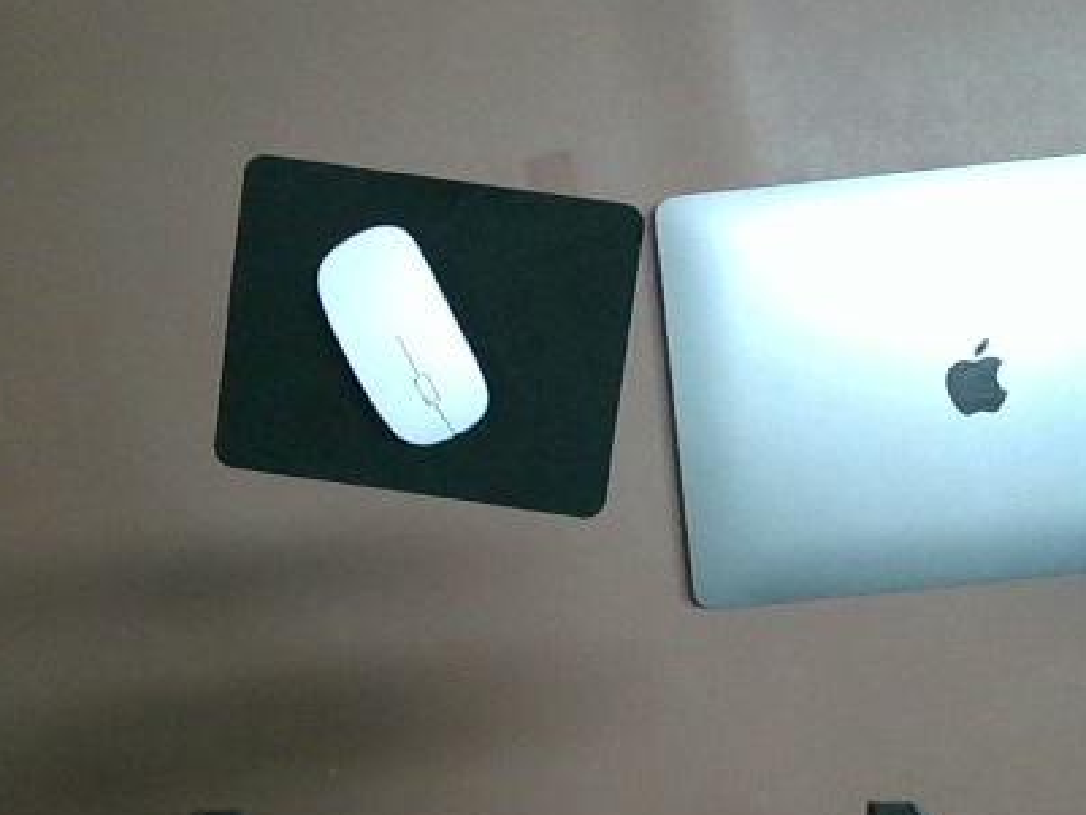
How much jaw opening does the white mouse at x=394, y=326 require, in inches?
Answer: I'd say 2 in.
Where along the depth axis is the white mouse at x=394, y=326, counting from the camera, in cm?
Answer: It's about 52 cm away.
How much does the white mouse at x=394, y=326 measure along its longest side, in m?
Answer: Somewhere around 0.11 m.
